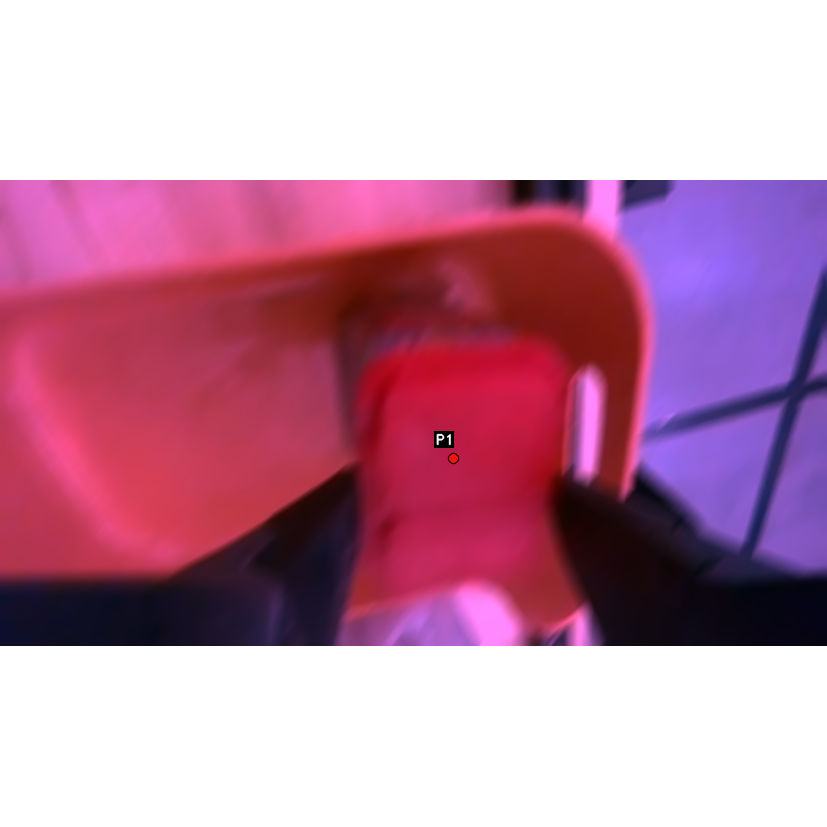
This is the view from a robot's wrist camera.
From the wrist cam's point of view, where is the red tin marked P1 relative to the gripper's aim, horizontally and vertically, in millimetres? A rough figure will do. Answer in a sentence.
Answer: Getting the TCP in line with the red tin marked P1 takes 3 millimetres to the left and 12 millimetres up.
